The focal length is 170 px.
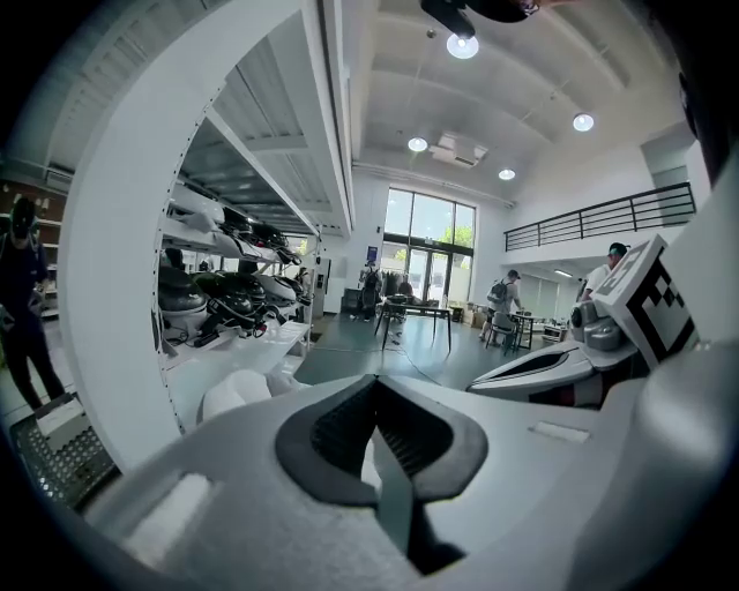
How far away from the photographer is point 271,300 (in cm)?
131.7

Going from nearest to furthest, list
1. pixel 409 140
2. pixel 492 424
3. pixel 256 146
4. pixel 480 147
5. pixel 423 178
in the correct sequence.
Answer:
1. pixel 492 424
2. pixel 256 146
3. pixel 480 147
4. pixel 409 140
5. pixel 423 178

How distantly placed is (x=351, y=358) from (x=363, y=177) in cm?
530.2

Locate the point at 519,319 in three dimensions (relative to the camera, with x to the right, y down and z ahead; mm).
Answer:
(2982, 537, 2927)

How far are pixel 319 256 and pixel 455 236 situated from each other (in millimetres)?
5296

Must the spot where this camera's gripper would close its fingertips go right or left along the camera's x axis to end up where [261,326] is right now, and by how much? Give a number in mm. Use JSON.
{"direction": "left", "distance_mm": 636}

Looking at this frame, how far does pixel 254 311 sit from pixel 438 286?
18.700 ft

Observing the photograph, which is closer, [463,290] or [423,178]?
[423,178]

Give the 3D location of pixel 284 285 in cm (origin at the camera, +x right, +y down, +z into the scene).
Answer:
(-74.3, -6.1, 138.5)

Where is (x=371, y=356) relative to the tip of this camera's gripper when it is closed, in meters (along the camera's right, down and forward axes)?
(-0.025, 0.840, 2.266)

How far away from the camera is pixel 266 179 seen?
30.55 inches

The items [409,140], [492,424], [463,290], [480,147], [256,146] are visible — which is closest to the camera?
[492,424]

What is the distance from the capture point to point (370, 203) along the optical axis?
200.00 inches

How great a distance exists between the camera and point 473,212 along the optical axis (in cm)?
564.6

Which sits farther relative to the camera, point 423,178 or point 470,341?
point 423,178

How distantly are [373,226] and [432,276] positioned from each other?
2.546 metres

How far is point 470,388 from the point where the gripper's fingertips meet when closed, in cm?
8.7

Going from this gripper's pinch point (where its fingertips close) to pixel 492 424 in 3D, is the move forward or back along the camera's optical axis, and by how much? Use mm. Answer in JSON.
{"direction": "back", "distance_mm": 63}

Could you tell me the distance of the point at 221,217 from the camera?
23.26 inches

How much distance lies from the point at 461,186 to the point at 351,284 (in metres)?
4.727

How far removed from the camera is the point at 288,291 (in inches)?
54.70

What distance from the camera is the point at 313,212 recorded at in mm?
3560

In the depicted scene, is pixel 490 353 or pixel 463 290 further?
pixel 463 290

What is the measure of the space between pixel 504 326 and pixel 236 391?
3842 mm

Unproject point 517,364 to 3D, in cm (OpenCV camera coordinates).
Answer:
(12.8, 6.3, 12.1)

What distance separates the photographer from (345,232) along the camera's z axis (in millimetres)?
4569

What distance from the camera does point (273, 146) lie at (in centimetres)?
145.6
